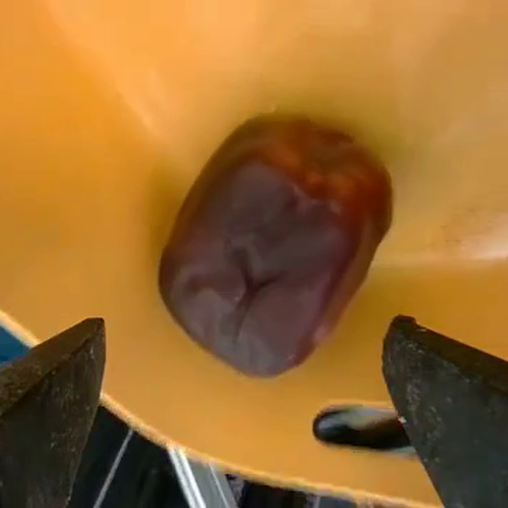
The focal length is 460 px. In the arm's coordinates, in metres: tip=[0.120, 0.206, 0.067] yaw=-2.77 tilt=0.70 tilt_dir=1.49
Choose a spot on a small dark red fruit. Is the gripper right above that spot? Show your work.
Small dark red fruit: pixel (275, 264)
Going straight down, the gripper lands at: (274, 236)
Gap right in the image ~ 0.003 m
Gap up in the image ~ -0.008 m
Image right, in the arm's axes = (cos(yaw), sin(yaw)) = (cos(-2.77), sin(-2.77)) = (-0.932, -0.363)
Image up, in the arm's axes = (-sin(yaw), cos(yaw)) = (0.363, -0.932)
Move = gap right * image right + gap up * image up = 0.003 * (-0.932, -0.363) + (-0.008) * (0.363, -0.932) = (-0.006, 0.006) m
New position = tip + move = (0.120, 0.206) + (-0.006, 0.006) = (0.114, 0.212) m
Length of the move = sqrt((-0.006)**2 + 0.006**2) = 0.008 m
Lined up (within 0.02 m)? 0.008 < 0.02, so yes
